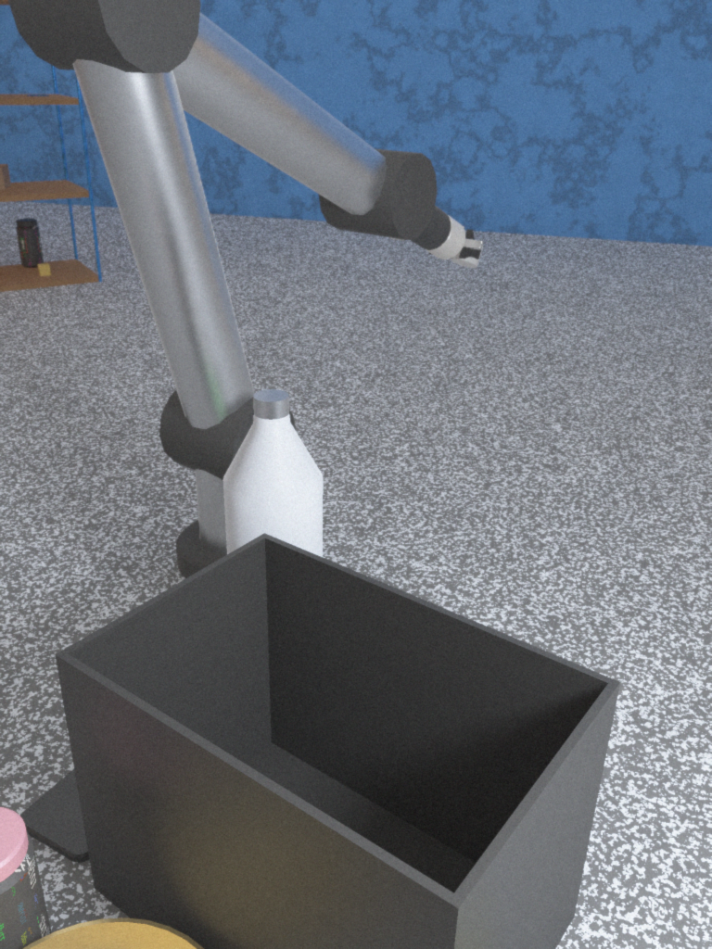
The depth of the spot at (x=115, y=228) is 306 cm.
Between the spot at (x=457, y=784) and the spot at (x=317, y=854), the nearer to the camera turns out to be the spot at (x=317, y=854).
Depth-wise, of the spot at (x=213, y=946) and the spot at (x=419, y=780), the nearer is the spot at (x=213, y=946).
Measured point to point, the spot at (x=213, y=946) and the spot at (x=103, y=813) are 11 cm apart.
